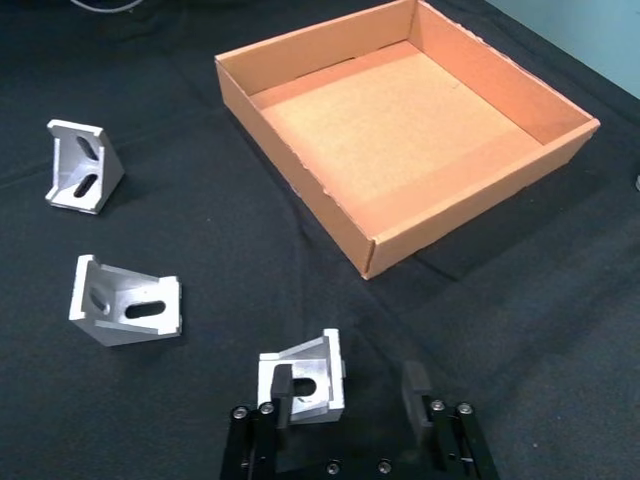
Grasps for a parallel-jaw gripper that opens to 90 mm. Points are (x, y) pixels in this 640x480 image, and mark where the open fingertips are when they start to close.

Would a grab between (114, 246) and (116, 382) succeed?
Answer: Yes

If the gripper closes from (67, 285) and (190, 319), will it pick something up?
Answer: Yes

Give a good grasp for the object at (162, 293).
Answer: [[122, 360], [123, 258]]

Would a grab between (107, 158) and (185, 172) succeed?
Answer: No

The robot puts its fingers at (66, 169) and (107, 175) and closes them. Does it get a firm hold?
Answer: No

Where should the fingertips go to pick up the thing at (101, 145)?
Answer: [[42, 170], [122, 185]]

